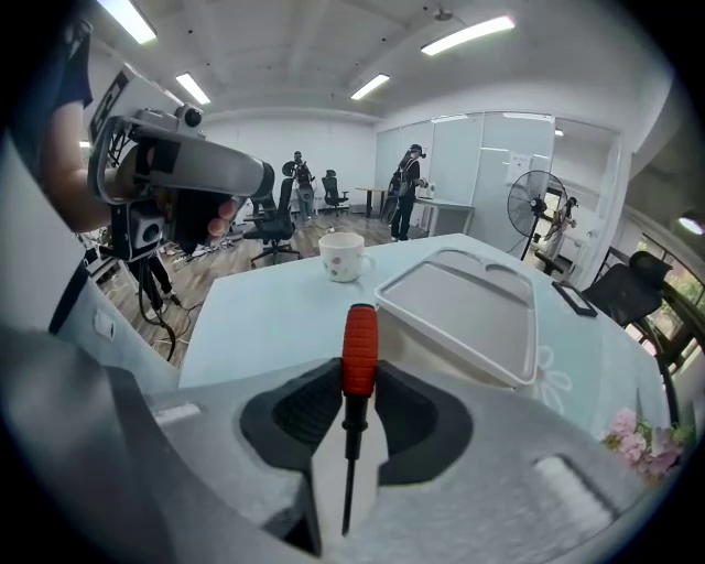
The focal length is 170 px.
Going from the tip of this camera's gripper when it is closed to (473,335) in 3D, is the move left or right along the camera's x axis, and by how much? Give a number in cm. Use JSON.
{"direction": "right", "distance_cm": 13.5}

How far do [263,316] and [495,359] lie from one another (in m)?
0.35

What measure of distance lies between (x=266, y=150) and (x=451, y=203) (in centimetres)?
474.7

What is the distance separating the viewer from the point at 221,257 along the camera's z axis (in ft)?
7.45

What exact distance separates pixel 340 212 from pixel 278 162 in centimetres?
235.0

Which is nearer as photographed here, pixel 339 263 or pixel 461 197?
pixel 339 263

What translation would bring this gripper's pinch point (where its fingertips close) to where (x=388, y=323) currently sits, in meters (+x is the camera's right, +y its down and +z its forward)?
(0.050, 0.005, 0.106)

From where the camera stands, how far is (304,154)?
396.3 centimetres

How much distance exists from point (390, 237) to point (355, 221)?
1316mm

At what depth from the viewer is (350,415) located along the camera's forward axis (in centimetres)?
9.7

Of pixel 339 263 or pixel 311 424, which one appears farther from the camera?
pixel 339 263

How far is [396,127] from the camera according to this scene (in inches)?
137.94

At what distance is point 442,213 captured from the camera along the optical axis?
3.16m

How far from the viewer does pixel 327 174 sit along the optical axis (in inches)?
165.79

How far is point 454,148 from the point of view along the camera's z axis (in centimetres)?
245.9

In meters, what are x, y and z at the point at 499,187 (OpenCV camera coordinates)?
(2.368, -1.501, 2.022)

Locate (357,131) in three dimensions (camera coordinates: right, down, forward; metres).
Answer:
(0.055, -4.508, 4.108)

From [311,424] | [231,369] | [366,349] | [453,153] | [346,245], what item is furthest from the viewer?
[453,153]

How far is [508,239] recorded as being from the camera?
2.12 meters

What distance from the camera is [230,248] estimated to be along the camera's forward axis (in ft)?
8.39

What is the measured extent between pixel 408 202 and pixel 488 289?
271.9 centimetres

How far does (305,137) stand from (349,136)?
131.9cm

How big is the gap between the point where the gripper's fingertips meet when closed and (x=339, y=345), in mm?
151

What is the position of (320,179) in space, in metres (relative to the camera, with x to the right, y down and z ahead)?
(-1.051, -2.949, 4.421)

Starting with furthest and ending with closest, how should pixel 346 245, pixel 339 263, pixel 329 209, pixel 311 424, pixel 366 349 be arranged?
pixel 329 209, pixel 346 245, pixel 339 263, pixel 366 349, pixel 311 424

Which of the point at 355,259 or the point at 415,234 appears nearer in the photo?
the point at 355,259

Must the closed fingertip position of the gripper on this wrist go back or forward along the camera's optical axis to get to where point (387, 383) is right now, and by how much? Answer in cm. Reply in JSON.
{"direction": "back", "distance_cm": 2.1}
